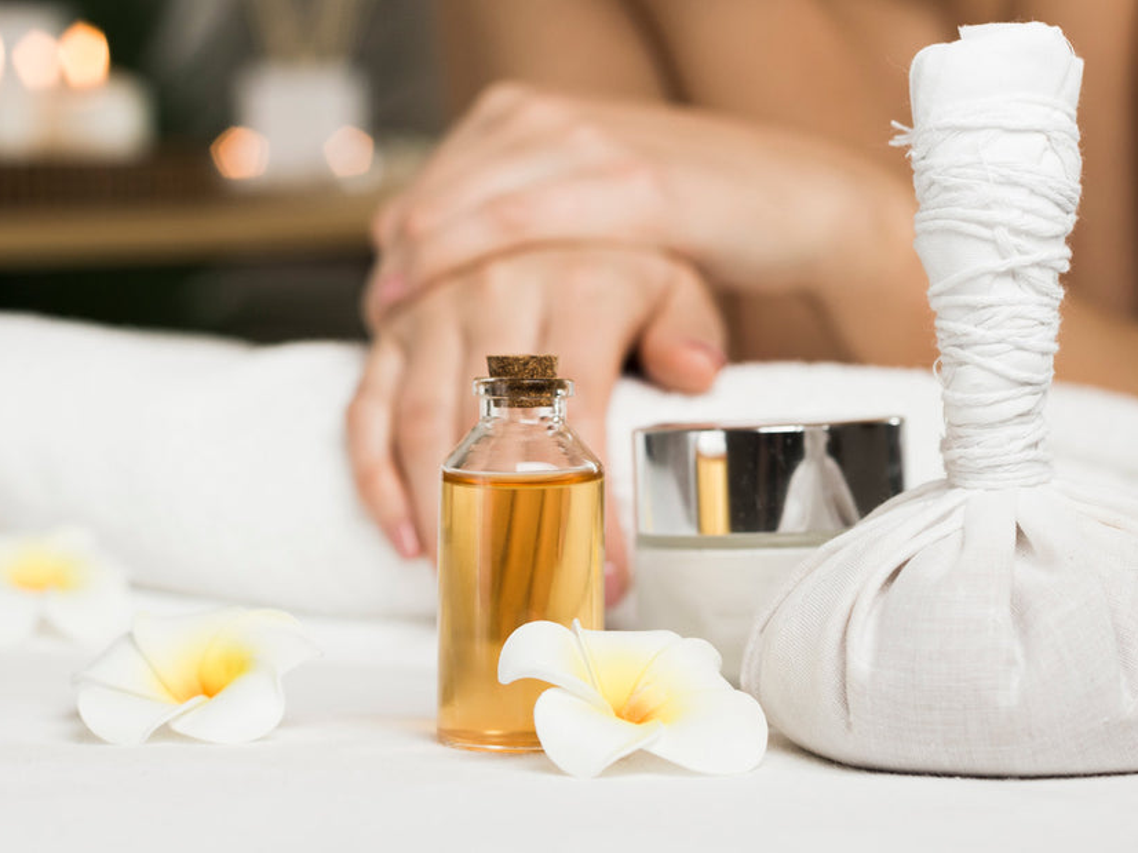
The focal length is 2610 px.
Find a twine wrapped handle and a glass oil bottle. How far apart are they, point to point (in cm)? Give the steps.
Twine wrapped handle: at (994, 273), depth ≈ 54.7 cm
Glass oil bottle: at (513, 549), depth ≈ 57.7 cm
Difference across the image ≈ 11.8 cm
Depth difference = 57.7 - 54.7 = 3.0 cm
Straight-line distance = sqrt(difference across the image^2 + depth difference^2) = sqrt(11.8^2 + 3.0^2) = 12.2 cm
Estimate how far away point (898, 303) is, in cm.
75.7
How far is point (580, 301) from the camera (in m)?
0.719
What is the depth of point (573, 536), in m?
0.581
